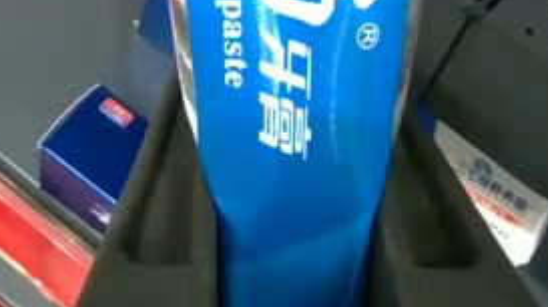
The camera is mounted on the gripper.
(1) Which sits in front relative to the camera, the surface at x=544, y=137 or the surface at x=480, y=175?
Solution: the surface at x=480, y=175
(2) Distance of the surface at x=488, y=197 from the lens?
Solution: approximately 0.321m
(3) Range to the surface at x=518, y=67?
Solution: approximately 0.453m
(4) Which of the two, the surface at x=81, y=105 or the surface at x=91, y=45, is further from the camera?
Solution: the surface at x=91, y=45
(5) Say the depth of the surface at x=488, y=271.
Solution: approximately 0.085m
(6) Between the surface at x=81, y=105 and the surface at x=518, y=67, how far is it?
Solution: approximately 0.302m
